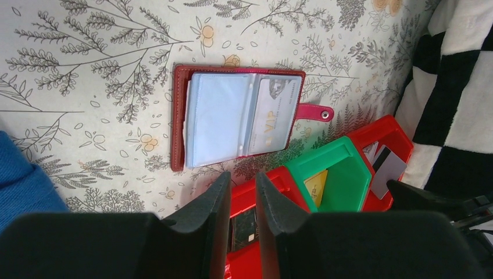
Question: Which direction, left or right, aligns the end effector with the greyish credit card at [278, 89]?
Answer: Right

Question: Along the approach axis only, how far from the fingertips to the greyish credit card at [278, 89]? Give it in millimeters. A rough figure will do.
Answer: ~140 mm

Question: How far apart are the fingertips and the blue cloth at [28, 193]? Give it in millimeters. A rough figure will do.
Answer: ~141 mm

